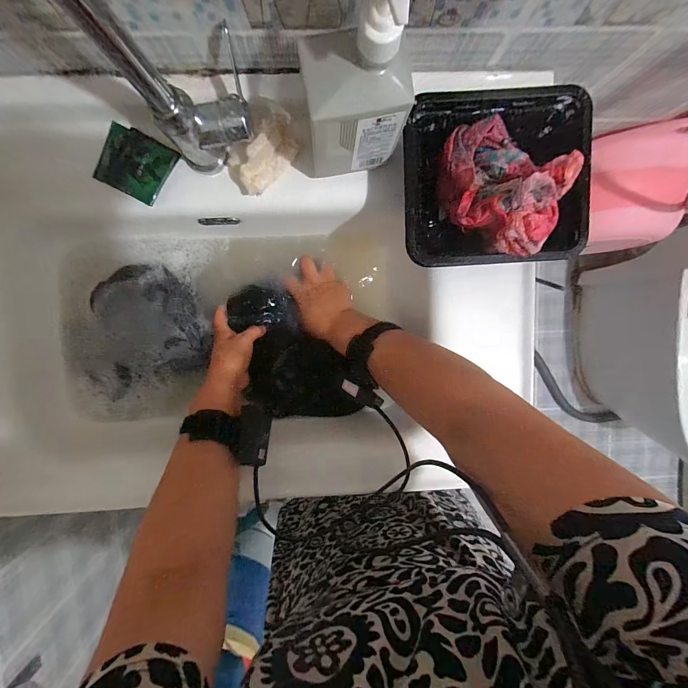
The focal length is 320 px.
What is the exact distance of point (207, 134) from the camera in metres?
0.321

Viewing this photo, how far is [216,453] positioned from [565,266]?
1322mm

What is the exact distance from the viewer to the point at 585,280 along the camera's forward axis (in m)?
1.170

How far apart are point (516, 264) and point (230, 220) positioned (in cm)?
37.4

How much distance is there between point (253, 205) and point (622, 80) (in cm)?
47.7

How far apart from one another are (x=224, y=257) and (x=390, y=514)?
0.506 meters

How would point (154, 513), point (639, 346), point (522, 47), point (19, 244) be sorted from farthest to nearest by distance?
point (639, 346)
point (19, 244)
point (522, 47)
point (154, 513)

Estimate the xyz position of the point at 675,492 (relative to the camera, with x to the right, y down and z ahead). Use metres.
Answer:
(1.267, 0.573, 1.252)

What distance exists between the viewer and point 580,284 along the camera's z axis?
1.193 m

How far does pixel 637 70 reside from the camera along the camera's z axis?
1.235 feet

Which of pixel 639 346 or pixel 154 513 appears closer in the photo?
pixel 154 513

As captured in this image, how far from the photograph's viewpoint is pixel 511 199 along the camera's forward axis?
0.315m

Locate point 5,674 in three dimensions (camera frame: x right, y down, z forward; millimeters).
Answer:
(-552, 536, 505)

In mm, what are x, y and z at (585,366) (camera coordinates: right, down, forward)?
(910, 86, 1235)

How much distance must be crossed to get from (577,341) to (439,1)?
1291 millimetres

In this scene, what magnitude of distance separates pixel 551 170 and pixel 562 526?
1.015 ft

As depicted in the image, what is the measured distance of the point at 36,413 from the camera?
43.2 cm

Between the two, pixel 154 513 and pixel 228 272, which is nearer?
pixel 154 513

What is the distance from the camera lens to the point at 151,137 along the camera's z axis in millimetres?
373

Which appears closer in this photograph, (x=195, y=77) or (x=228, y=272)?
(x=195, y=77)

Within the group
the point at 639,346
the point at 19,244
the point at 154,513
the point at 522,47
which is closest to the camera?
the point at 154,513

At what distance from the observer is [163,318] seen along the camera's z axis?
0.475m

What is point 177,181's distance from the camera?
43.5cm
